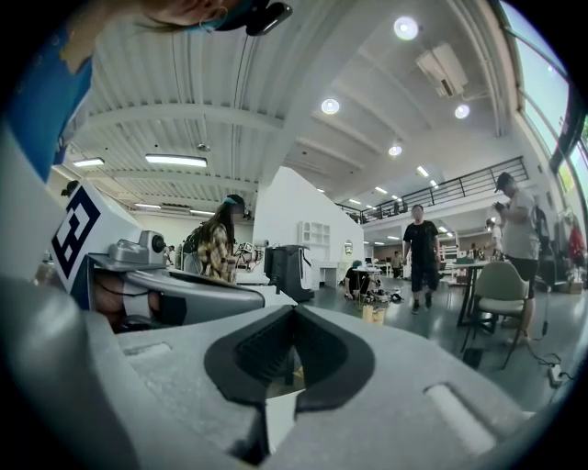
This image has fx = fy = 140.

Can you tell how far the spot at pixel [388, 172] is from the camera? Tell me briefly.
Around 5.99 m.
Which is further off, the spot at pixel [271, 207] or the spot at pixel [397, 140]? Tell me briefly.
The spot at pixel [397, 140] is deeper.
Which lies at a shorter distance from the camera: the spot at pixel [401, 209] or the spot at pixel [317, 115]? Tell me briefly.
Going with the spot at pixel [317, 115].
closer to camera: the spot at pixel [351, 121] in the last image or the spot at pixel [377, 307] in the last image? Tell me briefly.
Closer: the spot at pixel [377, 307] in the last image
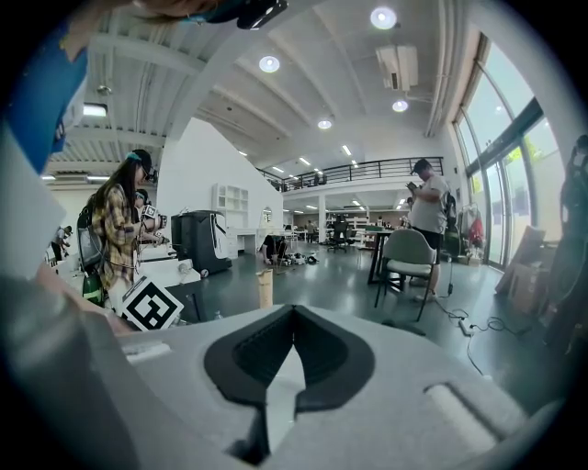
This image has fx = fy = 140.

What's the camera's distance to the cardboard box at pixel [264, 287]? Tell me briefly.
I'd estimate 0.31 m.
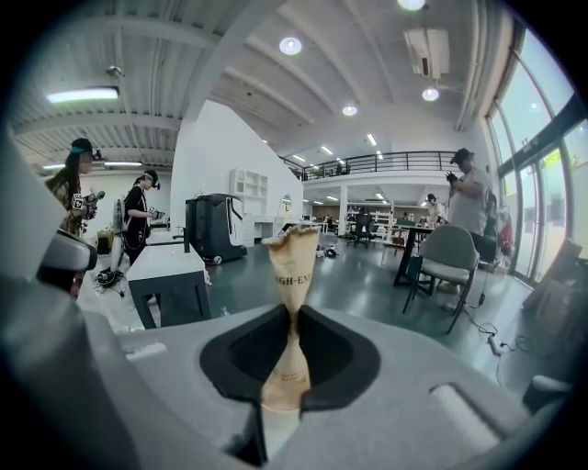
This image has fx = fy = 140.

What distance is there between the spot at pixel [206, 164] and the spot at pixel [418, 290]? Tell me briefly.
Roughly 4.23 m.
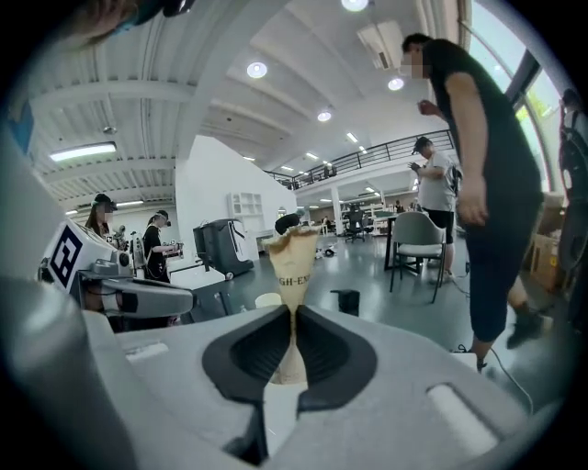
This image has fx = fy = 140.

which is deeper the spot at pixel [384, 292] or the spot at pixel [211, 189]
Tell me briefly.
That would be the spot at pixel [211, 189].
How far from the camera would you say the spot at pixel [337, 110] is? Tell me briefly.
It's about 4.94 m away.
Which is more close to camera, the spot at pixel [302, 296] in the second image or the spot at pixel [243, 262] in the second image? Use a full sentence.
The spot at pixel [302, 296] in the second image is nearer.
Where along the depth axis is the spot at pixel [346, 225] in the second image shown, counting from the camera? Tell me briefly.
Its depth is about 4.13 m.
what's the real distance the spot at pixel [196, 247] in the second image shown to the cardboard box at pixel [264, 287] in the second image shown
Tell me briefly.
It comes to 2.09 m.
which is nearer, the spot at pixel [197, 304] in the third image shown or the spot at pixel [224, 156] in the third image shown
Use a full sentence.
The spot at pixel [197, 304] in the third image shown is closer to the camera.
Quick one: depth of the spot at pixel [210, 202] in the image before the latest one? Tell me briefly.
About 1.77 m from the camera.
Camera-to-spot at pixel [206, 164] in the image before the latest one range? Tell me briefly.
I'd estimate 2.48 m.
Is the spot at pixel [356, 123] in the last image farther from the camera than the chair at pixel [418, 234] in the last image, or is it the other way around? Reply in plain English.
Looks like the spot at pixel [356, 123] in the last image.
